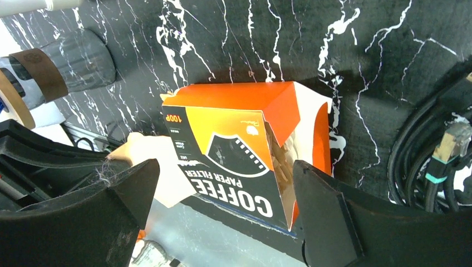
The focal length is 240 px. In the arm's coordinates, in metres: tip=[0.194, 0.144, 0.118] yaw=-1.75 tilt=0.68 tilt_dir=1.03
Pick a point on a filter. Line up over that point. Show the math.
Filter: at (230, 153)
Going straight down, the gripper lands at: (269, 122)
Error right in the picture ≈ -0.035 m
Error up in the picture ≈ -0.046 m
Picture right, in the arm's axes = (cos(yaw), sin(yaw)) = (cos(-1.75), sin(-1.75)) = (-0.178, -0.984)
Picture up, in the arm's axes = (-sin(yaw), cos(yaw)) = (0.984, -0.178)
Move = error right · picture right + error up · picture up = -0.035 · (-0.178, -0.984) + (-0.046) · (0.984, -0.178) = (-0.039, 0.043) m
New position = tip + move = (0.194, 0.144) + (-0.039, 0.043) = (0.155, 0.187) m
Distance to move = √((-0.039)² + 0.043²) = 0.058 m
Lined up before moving (within 0.02 m)? 0.058 ≥ 0.02, so no
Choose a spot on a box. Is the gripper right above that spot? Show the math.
Box: at (243, 127)
Going straight down, the gripper lands at: (269, 122)
Error right in the picture ≈ -0.021 m
Error up in the picture ≈ -0.010 m
Picture right, in the arm's axes = (cos(yaw), sin(yaw)) = (cos(-1.75), sin(-1.75)) = (-0.178, -0.984)
Picture up, in the arm's axes = (-sin(yaw), cos(yaw)) = (0.984, -0.178)
Move = error right · picture right + error up · picture up = -0.021 · (-0.178, -0.984) + (-0.010) · (0.984, -0.178) = (-0.006, 0.022) m
New position = tip + move = (0.194, 0.144) + (-0.006, 0.022) = (0.188, 0.166) m
Distance to move = √((-0.006)² + 0.022²) = 0.023 m
Lined up (within 0.02 m)? 0.023 ≥ 0.02, so no
